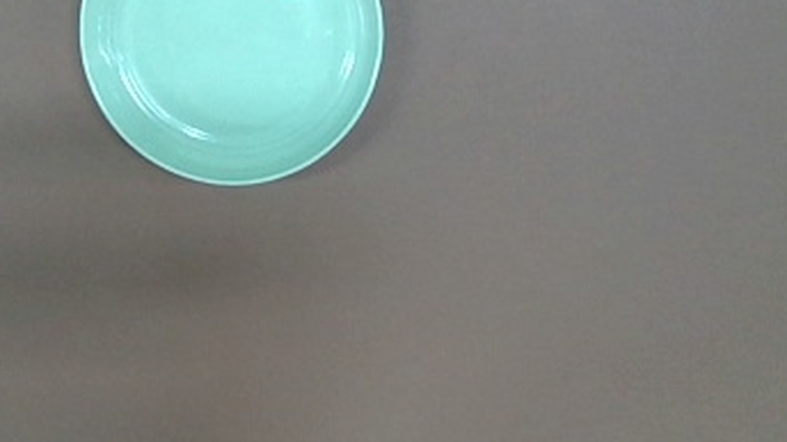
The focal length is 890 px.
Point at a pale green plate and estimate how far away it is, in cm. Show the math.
Pixel: (229, 33)
Edge pixels: (81, 33), (383, 33)
Apparent span = 383 − 81 = 302 px
True span ≈ 19.8 cm
Distance = focal length × true span ÷ apparent span = 890 × 19.8 ÷ 302 = 58.4 cm
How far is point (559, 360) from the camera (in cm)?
64.5
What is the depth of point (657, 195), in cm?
61.8
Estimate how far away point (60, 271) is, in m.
0.640
